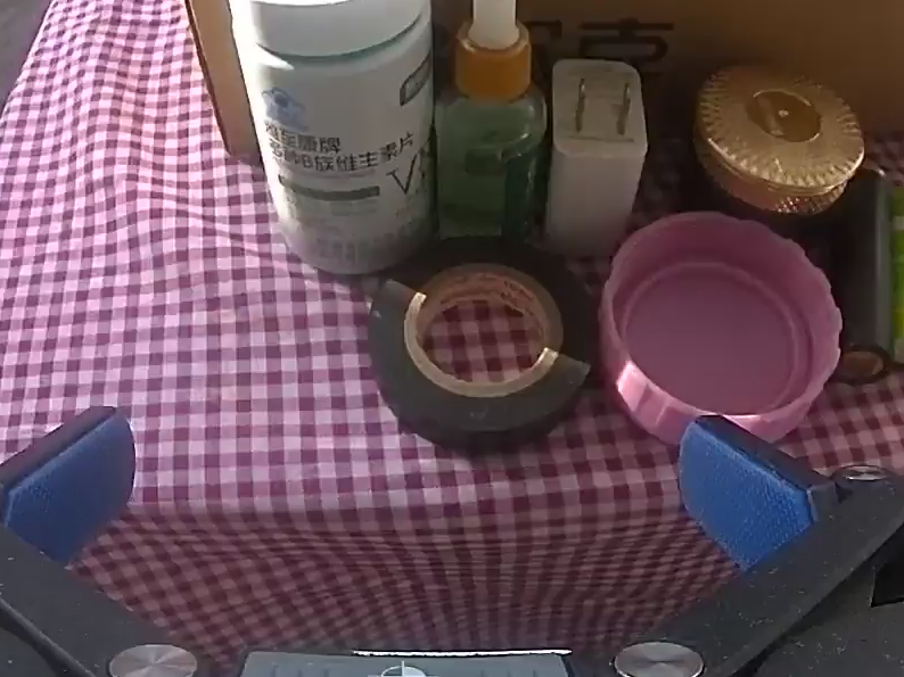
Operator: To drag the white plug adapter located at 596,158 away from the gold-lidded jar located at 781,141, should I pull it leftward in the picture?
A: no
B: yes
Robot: B
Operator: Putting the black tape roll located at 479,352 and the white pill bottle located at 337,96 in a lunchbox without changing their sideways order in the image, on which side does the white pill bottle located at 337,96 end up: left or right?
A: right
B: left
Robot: B
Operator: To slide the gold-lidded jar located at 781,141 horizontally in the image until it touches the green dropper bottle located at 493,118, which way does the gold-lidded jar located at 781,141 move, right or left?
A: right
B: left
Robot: B
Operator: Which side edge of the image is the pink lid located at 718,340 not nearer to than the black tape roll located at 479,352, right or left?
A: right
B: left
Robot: B
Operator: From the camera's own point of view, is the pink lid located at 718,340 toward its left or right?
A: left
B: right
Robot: B
